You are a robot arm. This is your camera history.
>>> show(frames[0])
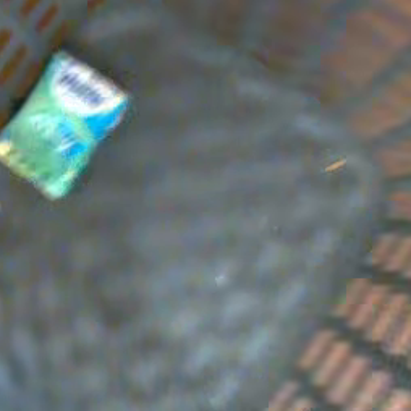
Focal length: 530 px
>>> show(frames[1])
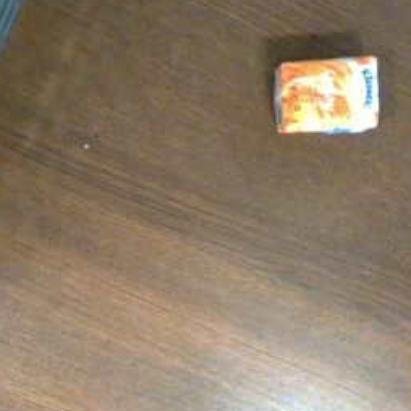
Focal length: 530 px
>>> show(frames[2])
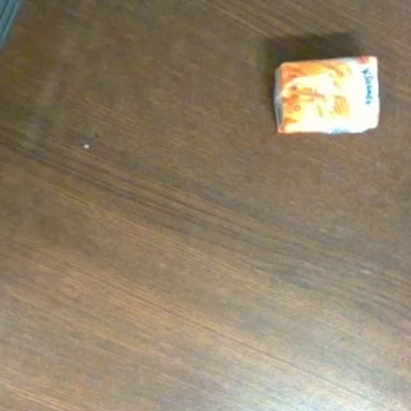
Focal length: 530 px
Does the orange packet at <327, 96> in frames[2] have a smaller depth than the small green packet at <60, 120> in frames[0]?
no

